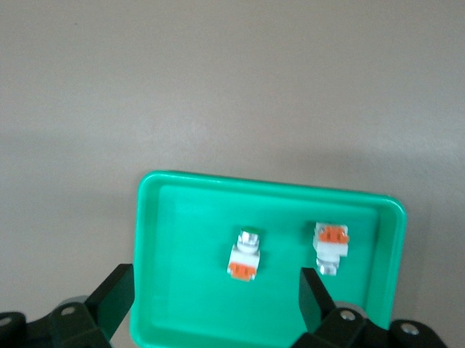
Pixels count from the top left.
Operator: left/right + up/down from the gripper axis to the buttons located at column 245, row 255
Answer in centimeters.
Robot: 2.3 cm to the right / 5.3 cm down.
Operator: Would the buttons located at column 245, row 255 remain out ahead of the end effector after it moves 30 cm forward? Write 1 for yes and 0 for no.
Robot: 0
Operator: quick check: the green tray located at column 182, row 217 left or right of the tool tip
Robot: Left.
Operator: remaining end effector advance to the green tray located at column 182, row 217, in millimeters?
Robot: 223 mm.
